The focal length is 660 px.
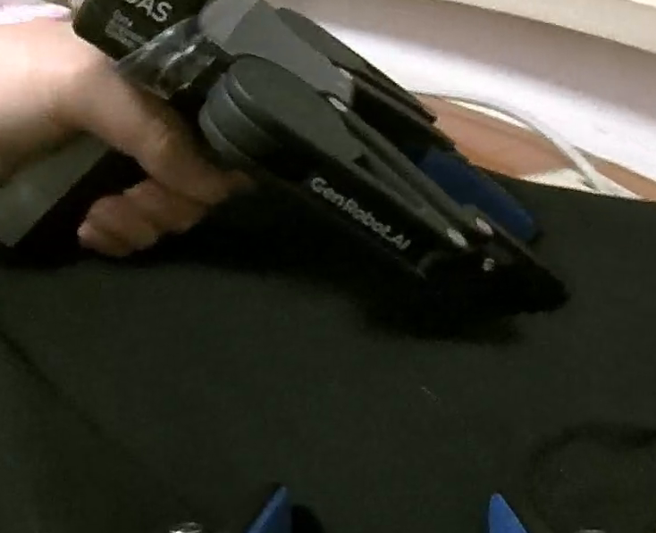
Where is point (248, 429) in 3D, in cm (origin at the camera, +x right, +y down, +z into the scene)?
(-2.1, 4.2, 16.9)

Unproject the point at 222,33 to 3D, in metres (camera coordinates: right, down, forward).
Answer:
(-0.034, -0.073, 0.200)

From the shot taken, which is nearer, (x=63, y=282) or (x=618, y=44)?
(x=63, y=282)

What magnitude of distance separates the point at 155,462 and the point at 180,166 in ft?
0.345

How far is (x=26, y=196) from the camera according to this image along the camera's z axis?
243 mm

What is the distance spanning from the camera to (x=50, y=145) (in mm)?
237

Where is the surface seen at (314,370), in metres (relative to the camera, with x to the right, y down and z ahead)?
(-0.004, 0.029, 0.186)

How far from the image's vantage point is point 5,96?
22.1 centimetres

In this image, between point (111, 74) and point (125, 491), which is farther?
point (111, 74)

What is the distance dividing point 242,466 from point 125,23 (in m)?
0.139

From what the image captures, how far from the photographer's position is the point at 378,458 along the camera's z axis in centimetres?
15.9

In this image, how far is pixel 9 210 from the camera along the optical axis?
24.4 cm

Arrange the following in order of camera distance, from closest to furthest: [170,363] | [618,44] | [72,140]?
[170,363] < [72,140] < [618,44]

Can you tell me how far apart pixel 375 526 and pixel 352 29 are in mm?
485

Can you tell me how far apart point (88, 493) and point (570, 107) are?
0.370 meters

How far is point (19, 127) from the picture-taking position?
228 mm

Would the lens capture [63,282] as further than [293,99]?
Yes

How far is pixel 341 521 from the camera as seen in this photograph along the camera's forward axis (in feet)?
0.471

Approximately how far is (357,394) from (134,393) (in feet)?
0.202

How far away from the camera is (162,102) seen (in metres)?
0.214

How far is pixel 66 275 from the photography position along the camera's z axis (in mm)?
248

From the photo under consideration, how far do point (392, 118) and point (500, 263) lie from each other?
0.235ft

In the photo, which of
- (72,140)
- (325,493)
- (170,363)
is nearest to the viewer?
(325,493)
